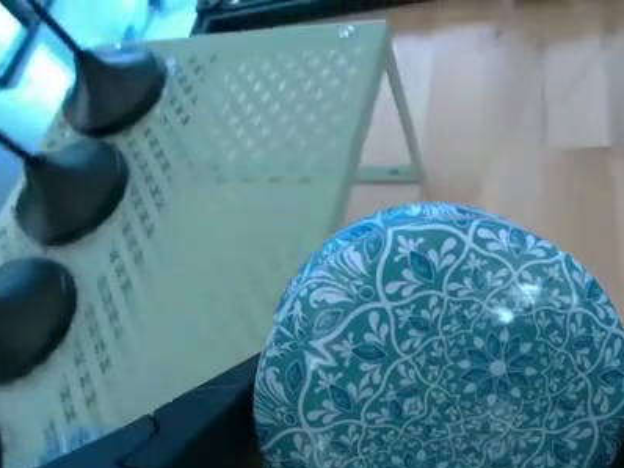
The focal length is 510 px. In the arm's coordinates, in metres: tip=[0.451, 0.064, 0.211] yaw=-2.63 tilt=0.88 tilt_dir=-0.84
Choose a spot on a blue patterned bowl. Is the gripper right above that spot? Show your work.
Blue patterned bowl: pixel (444, 382)
Where the gripper would land: (424, 376)
Offset right in the picture ≈ 0.008 m
Offset up in the picture ≈ -0.011 m
Picture right, in the arm's axes = (cos(yaw), sin(yaw)) = (cos(-2.63), sin(-2.63)) = (-0.872, -0.490)
Picture up, in the arm's axes = (-sin(yaw), cos(yaw)) = (0.490, -0.872)
Move = offset right · picture right + offset up · picture up = 0.008 · (-0.872, -0.490) + (-0.011) · (0.490, -0.872) = (-0.012, 0.006) m
Goal = tip + move = (0.451, 0.064) + (-0.012, 0.006) = (0.439, 0.070) m
Distance to move = √((-0.012)² + 0.006²) = 0.013 m
Lined up (within 0.02 m)? 0.013 < 0.02, so yes
